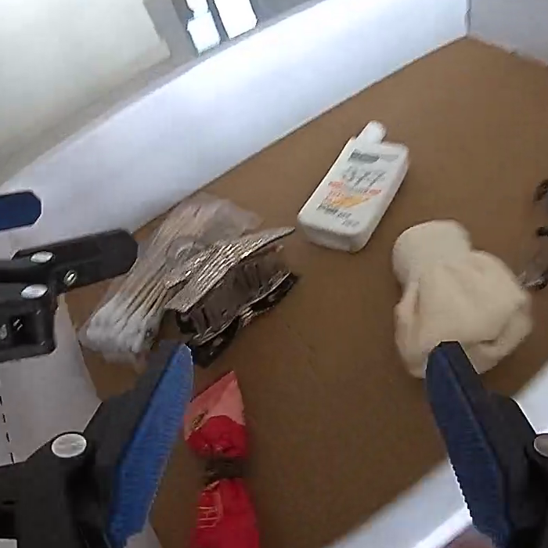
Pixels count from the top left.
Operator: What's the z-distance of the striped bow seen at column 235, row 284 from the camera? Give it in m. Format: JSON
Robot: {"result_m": 0.250}
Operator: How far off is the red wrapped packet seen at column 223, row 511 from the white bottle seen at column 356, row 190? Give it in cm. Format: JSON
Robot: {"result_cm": 18.6}
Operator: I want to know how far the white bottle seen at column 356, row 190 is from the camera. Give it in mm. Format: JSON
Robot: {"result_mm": 278}
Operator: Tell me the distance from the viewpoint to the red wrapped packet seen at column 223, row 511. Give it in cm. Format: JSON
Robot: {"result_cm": 18.5}
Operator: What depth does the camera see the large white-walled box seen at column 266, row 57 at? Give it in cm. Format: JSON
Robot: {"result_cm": 32.5}
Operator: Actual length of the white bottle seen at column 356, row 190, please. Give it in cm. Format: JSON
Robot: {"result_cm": 7.8}
